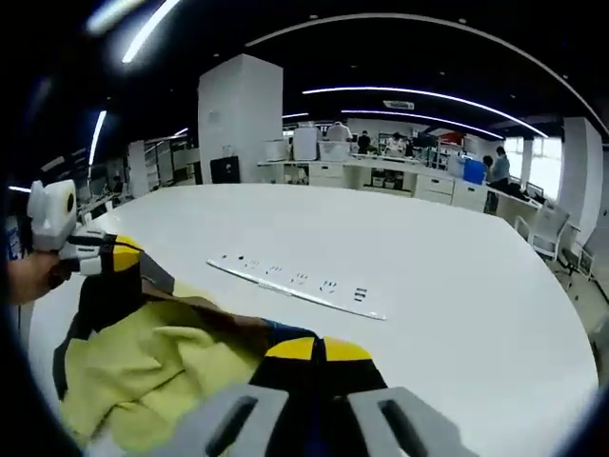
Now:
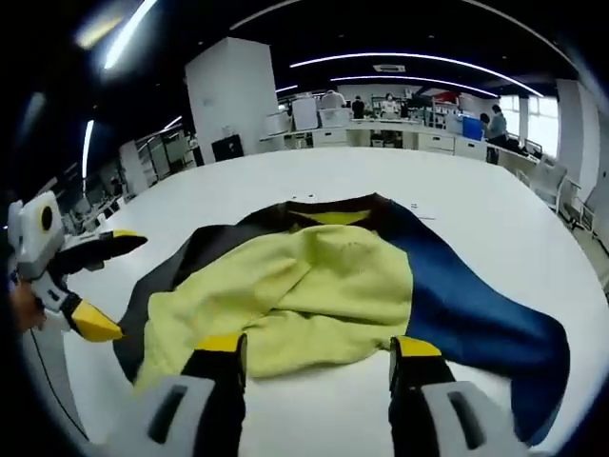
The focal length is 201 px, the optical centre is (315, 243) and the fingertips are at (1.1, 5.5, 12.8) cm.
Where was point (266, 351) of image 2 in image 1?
[132, 432]
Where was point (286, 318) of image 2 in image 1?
[149, 411]
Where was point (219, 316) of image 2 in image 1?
[101, 387]
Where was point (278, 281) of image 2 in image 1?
[141, 378]
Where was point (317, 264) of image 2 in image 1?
[185, 370]
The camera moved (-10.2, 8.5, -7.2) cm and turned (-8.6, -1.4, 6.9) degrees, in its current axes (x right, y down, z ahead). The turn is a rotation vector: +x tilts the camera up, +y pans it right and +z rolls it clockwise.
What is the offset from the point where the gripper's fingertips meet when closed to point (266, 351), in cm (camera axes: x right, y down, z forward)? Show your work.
In image 1: (132, 432)
Lens distortion: too large to triangulate
Estimated depth ≈ 14.5 cm
Right of the camera ≈ -4.0 cm
Down from the camera ≈ 8.9 cm
Offset = (right, down, depth) - fingertips = (-4.0, 8.9, 14.5) - (1.1, 5.5, 12.8) = (-5.1, 3.4, 1.7) cm
Between the fingers? no
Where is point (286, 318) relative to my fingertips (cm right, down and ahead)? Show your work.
In image 1: (149, 411)
Lens distortion: too large to triangulate
Estimated depth ≈ 17.1 cm
Right of the camera ≈ -2.6 cm
Down from the camera ≈ 6.7 cm
Offset = (right, down, depth) - fingertips = (-2.6, 6.7, 17.1) - (1.1, 5.5, 12.8) = (-3.7, 1.2, 4.3) cm
Between the fingers? no
